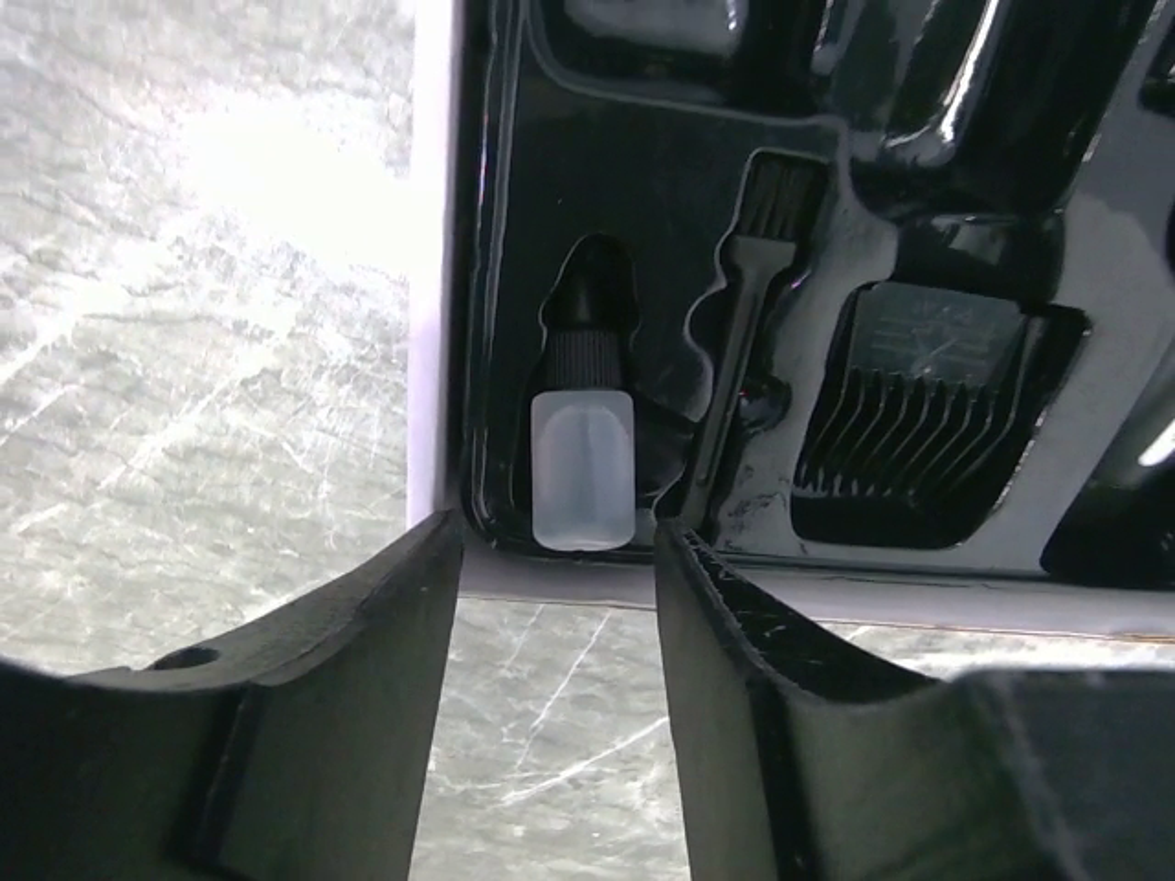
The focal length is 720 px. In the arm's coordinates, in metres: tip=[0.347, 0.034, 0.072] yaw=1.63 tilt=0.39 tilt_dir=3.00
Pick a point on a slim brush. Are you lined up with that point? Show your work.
Slim brush: at (742, 351)
Going straight down, the gripper lands at: (556, 530)
Offset right in the picture ≈ 0.036 m
Offset up in the picture ≈ 0.037 m
Picture right, in the arm's axes = (cos(yaw), sin(yaw)) = (cos(1.63), sin(1.63)) = (-0.059, 0.998)
Picture up, in the arm's axes = (-sin(yaw), cos(yaw)) = (-0.998, -0.059)
Move = offset right × picture right + offset up × picture up = 0.036 × (-0.059, 0.998) + 0.037 × (-0.998, -0.059) = (-0.039, 0.034) m
Target = tip + move = (0.347, 0.034) + (-0.039, 0.034) = (0.308, 0.068) m
Distance to move = √((-0.039)² + 0.034²) = 0.052 m
Lined up (within 0.02 m)? 0.052 ≥ 0.02, so no
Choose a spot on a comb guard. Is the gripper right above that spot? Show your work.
Comb guard: at (937, 413)
Going straight down, the gripper lands at: (556, 530)
Offset right in the picture ≈ 0.079 m
Offset up in the picture ≈ 0.021 m
Picture right, in the arm's axes = (cos(yaw), sin(yaw)) = (cos(1.63), sin(1.63)) = (-0.059, 0.998)
Picture up, in the arm's axes = (-sin(yaw), cos(yaw)) = (-0.998, -0.059)
Move = offset right × picture right + offset up × picture up = 0.079 × (-0.059, 0.998) + 0.021 × (-0.998, -0.059) = (-0.026, 0.078) m
Target = tip + move = (0.347, 0.034) + (-0.026, 0.078) = (0.321, 0.112) m
Distance to move = √((-0.026)² + 0.078²) = 0.082 m
Lined up (within 0.02 m)? 0.082 ≥ 0.02, so no
